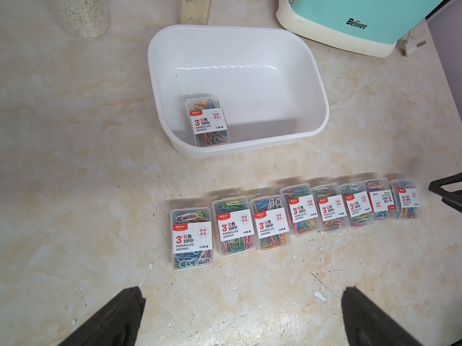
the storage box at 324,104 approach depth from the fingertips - 11 in
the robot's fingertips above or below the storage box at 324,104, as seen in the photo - below
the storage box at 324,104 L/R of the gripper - right
